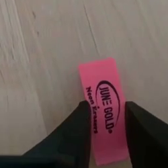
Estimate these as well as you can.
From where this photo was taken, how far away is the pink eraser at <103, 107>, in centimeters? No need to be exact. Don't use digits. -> ten centimetres
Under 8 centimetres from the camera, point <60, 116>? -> no
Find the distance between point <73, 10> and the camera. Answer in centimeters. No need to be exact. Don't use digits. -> eleven centimetres
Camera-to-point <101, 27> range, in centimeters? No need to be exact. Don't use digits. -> eleven centimetres
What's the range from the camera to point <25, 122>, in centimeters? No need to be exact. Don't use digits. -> eleven centimetres
